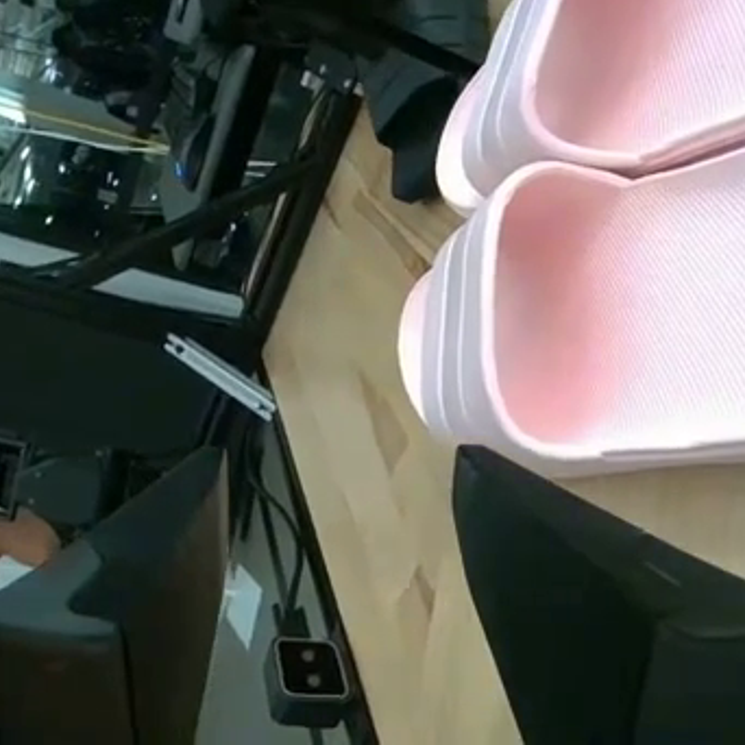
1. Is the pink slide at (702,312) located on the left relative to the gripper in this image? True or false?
False.
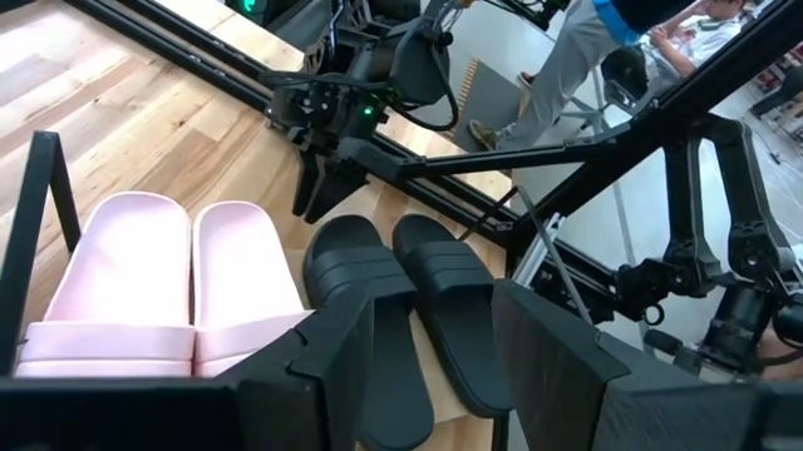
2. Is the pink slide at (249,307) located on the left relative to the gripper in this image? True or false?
True.
